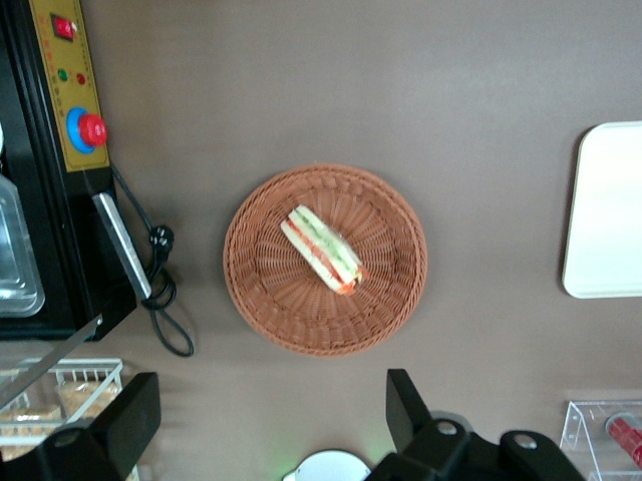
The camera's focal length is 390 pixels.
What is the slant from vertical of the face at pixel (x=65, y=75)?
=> 2°.
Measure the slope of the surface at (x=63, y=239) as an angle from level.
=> 43°.
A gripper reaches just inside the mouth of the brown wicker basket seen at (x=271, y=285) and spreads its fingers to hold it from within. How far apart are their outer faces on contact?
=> 0.273 m.
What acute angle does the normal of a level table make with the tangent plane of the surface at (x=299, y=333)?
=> 37°.
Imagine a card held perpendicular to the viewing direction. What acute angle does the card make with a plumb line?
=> 74°.
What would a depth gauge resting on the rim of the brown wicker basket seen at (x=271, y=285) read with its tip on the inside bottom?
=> 0.042 m.
